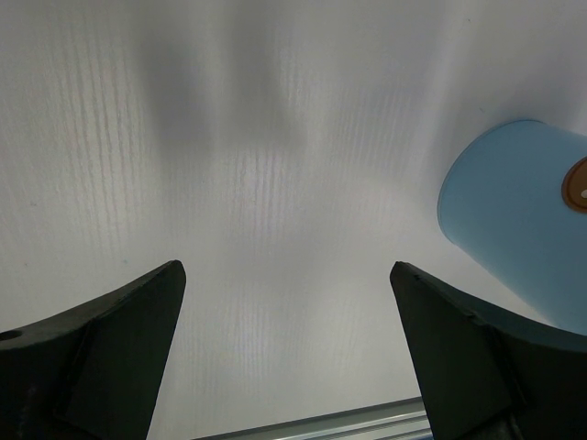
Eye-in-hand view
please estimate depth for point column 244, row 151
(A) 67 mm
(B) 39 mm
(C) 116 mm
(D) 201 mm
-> D
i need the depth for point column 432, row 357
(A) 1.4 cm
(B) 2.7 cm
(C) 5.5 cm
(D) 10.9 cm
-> D
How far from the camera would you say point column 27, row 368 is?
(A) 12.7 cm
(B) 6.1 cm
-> B
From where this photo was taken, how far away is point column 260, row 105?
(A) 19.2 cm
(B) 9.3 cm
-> A
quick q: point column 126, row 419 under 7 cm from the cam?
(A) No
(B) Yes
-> A
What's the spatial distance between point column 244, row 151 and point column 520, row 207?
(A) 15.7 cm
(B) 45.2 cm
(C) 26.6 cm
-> A
